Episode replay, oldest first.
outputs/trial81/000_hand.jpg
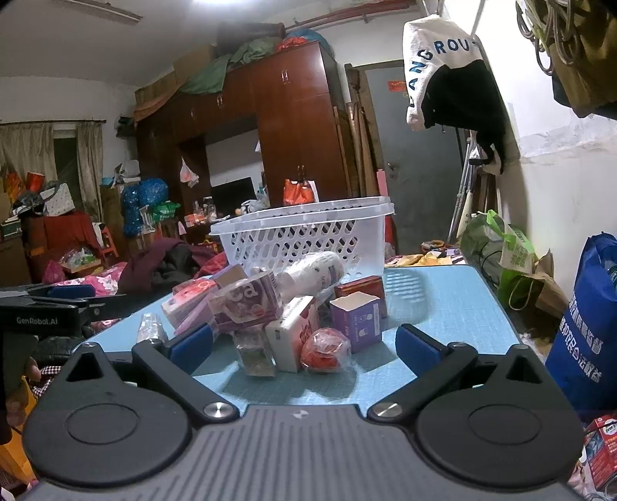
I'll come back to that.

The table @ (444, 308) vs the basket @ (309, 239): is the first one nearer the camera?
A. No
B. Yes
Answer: B
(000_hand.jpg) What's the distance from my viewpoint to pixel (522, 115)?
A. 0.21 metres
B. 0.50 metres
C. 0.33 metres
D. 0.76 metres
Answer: D
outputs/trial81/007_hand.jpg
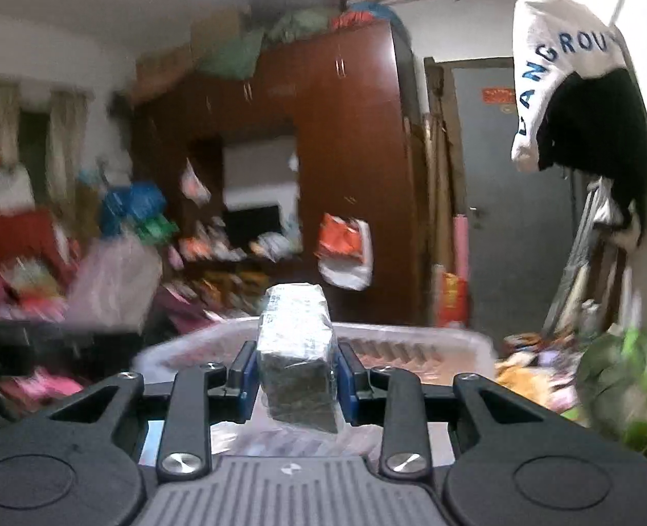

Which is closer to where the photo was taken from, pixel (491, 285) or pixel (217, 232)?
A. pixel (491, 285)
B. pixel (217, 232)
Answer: A
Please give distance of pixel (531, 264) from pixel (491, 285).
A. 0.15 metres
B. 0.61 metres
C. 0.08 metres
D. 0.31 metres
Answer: D
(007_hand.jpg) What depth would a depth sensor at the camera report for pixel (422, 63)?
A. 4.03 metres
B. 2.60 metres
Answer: B
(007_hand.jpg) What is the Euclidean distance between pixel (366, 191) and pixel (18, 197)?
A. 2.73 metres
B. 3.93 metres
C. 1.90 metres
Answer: A
